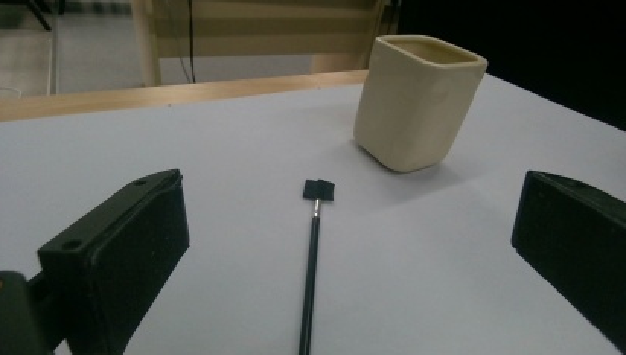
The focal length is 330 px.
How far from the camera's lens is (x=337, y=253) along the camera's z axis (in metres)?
0.229

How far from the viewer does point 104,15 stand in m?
3.023

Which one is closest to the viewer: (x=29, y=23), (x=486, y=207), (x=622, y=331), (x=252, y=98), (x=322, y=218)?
(x=622, y=331)

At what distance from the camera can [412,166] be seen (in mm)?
312

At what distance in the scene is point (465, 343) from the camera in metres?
0.190

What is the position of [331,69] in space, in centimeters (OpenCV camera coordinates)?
(12.9, -75.3, 229.9)

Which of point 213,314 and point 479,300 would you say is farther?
point 479,300

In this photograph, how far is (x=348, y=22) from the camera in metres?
1.786

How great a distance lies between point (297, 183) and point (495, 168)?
0.735 feet

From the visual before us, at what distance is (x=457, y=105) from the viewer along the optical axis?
28.7cm

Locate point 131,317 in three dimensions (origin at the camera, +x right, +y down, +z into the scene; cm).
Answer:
(-3.7, 2.9, 6.7)

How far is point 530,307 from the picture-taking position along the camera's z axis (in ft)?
0.707

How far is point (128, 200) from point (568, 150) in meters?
0.510

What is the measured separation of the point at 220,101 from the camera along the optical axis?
0.391 meters

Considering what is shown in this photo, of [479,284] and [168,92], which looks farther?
[168,92]

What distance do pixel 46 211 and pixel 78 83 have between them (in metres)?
2.143

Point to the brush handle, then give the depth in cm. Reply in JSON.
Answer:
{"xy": [311, 261], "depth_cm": 21.8}

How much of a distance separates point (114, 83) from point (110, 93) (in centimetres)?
187.6
